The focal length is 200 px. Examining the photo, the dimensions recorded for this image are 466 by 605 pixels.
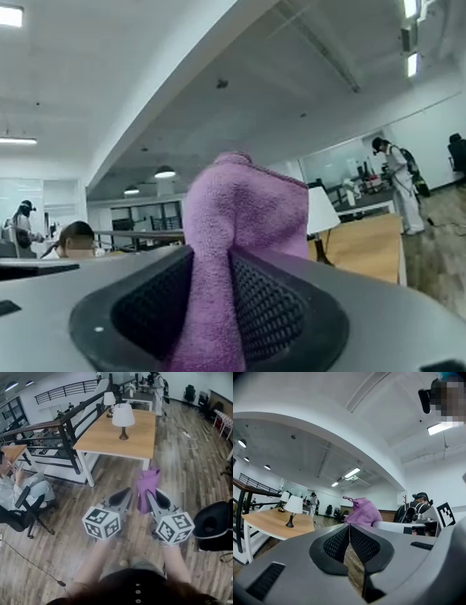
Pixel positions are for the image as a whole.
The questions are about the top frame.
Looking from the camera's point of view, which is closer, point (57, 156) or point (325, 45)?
point (325, 45)

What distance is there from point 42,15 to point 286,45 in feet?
12.916

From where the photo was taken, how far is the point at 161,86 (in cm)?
148.4

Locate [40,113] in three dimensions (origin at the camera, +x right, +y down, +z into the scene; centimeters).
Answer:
(-440.4, -149.1, 323.1)

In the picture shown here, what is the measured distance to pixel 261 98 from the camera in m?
5.078

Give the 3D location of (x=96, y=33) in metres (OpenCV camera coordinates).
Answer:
(-1.946, -2.148, 1.988)

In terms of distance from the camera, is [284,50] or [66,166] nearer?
[284,50]

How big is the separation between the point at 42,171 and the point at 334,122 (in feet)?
28.582

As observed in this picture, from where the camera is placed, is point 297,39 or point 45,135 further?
point 45,135

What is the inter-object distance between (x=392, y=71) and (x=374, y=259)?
21.233 ft

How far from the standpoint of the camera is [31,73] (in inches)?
84.97

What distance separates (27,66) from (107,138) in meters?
1.957

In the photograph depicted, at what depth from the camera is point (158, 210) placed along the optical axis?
19.974ft

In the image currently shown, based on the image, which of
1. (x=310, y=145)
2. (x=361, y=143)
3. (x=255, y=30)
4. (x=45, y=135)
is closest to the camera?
(x=255, y=30)

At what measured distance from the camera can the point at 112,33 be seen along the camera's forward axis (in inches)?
82.35

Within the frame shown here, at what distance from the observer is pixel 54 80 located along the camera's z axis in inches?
99.83

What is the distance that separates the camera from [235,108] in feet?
17.360

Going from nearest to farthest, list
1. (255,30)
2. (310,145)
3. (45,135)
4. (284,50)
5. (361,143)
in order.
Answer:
(255,30), (284,50), (45,135), (361,143), (310,145)

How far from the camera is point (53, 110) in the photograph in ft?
10.845

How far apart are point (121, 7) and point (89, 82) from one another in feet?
5.891

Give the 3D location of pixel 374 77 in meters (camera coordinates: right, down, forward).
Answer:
(4.197, -2.958, 4.808)

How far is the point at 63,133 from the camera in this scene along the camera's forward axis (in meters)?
4.310

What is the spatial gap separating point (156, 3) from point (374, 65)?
17.187 ft
